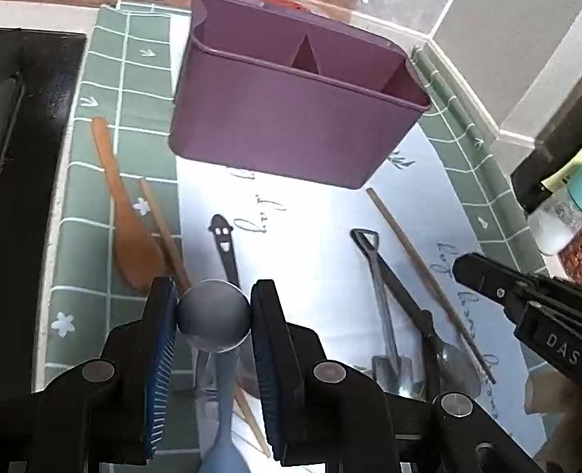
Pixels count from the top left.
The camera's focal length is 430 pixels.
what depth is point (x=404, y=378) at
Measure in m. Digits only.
0.291
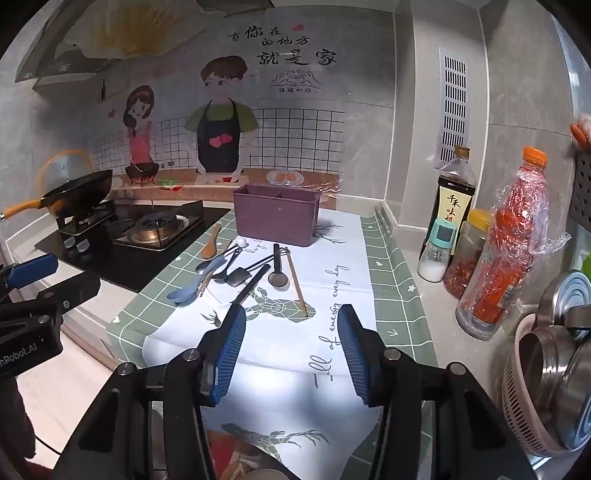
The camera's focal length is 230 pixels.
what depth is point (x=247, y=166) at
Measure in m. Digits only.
0.718
